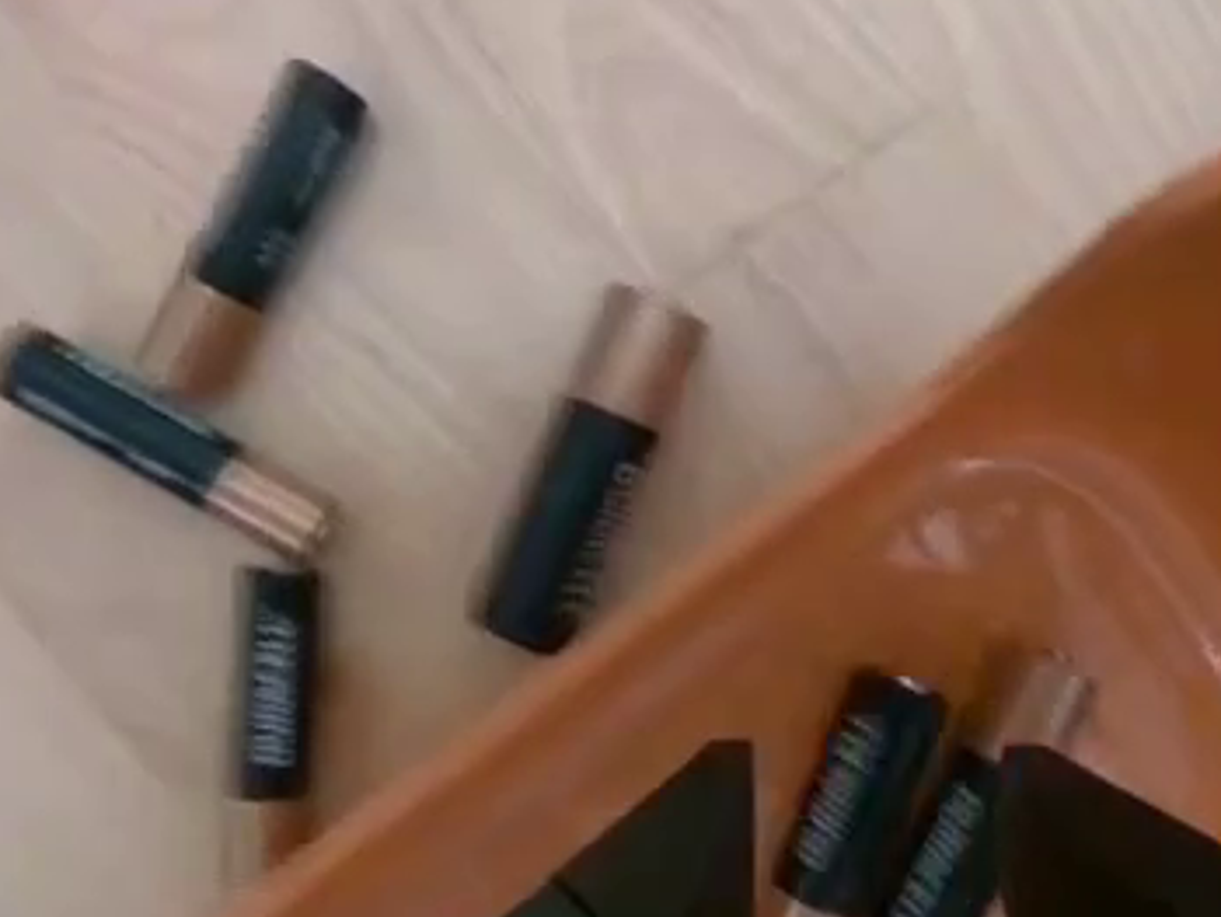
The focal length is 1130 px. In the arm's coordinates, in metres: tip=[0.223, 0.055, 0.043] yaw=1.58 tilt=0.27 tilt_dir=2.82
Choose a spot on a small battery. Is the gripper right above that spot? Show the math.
Small battery: at (877, 754)
Where the gripper would land: (822, 680)
Gap right in the image ≈ 0.007 m
Gap up in the image ≈ -0.009 m
Image right, in the arm's axes = (cos(yaw), sin(yaw)) = (cos(1.58), sin(1.58)) = (-0.009, 1.000)
Image up, in the arm's axes = (-sin(yaw), cos(yaw)) = (-1.000, -0.009)
Move = gap right × image right + gap up × image up = 0.007 × (-0.009, 1.000) + (-0.009) × (-1.000, -0.009) = (0.009, 0.007) m
Target = tip + move = (0.223, 0.055) + (0.009, 0.007) = (0.232, 0.062) m
Length of the move = √(0.009² + 0.007²) = 0.011 m
Lined up (within 0.02 m)? 0.011 < 0.02, so yes
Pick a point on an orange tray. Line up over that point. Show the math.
Orange tray: at (1201, 486)
Where the gripper would land: (822, 680)
Gap right in the image ≈ 0.052 m
Gap up in the image ≈ 0.028 m
Image right, in the arm's axes = (cos(yaw), sin(yaw)) = (cos(1.58), sin(1.58)) = (-0.009, 1.000)
Image up, in the arm's axes = (-sin(yaw), cos(yaw)) = (-1.000, -0.009)
Move = gap right × image right + gap up × image up = 0.052 × (-0.009, 1.000) + 0.028 × (-1.000, -0.009) = (-0.028, 0.052) m
Target = tip + move = (0.223, 0.055) + (-0.028, 0.052) = (0.195, 0.107) m
Length of the move = √((-0.028)² + 0.052²) = 0.059 m
Already lined up (within 0.02 m)? 0.059 ≥ 0.02, so no
